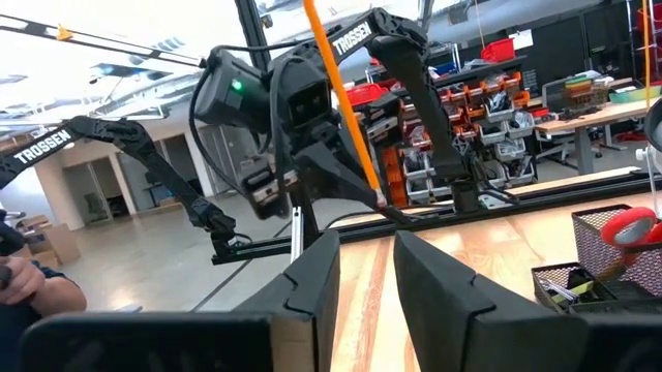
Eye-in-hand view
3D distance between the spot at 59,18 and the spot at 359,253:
11 ft
